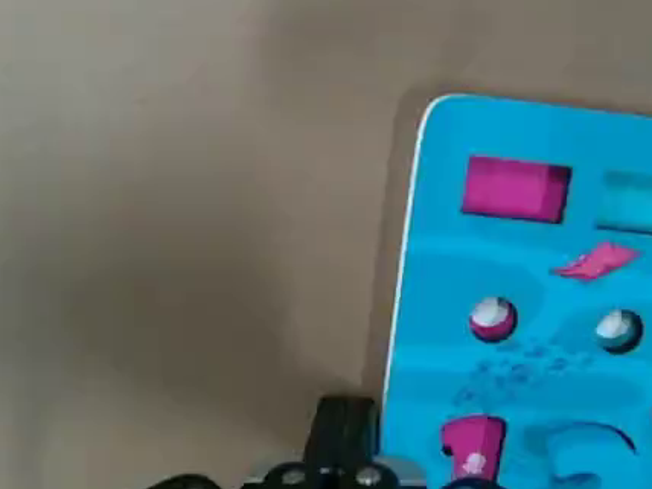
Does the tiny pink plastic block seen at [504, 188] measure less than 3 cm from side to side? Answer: yes
